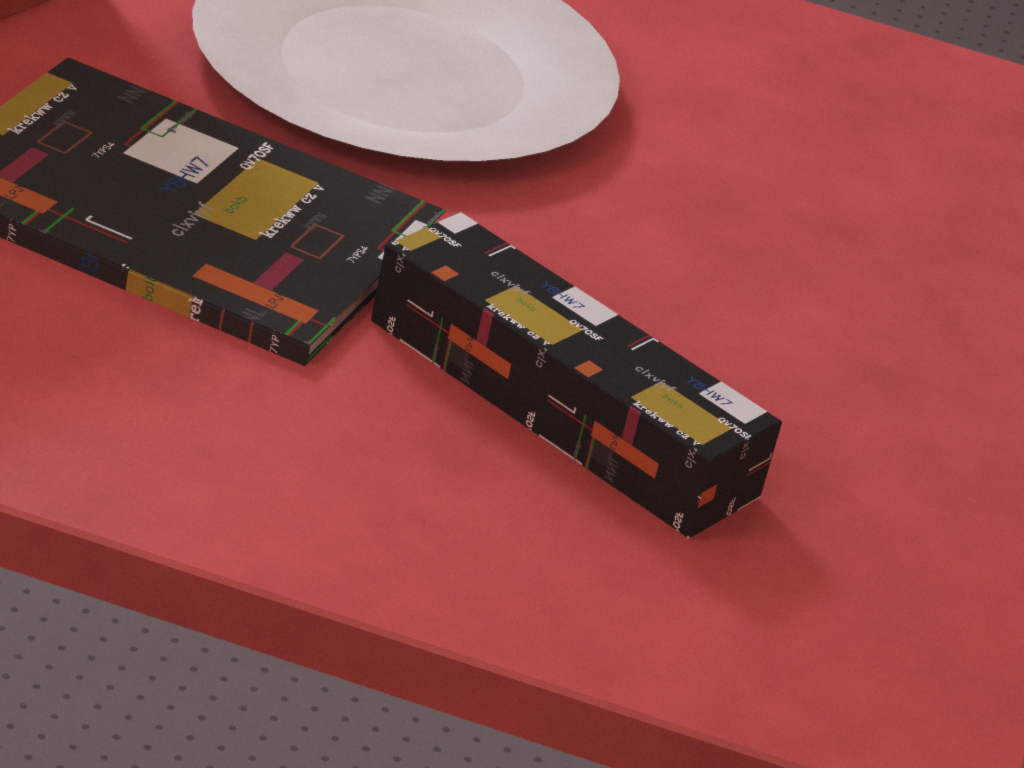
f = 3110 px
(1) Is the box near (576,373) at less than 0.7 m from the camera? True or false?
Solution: False
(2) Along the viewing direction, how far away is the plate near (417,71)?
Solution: 1.50 m
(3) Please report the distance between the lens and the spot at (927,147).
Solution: 1.54 m
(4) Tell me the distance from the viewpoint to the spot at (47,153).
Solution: 1.37 m
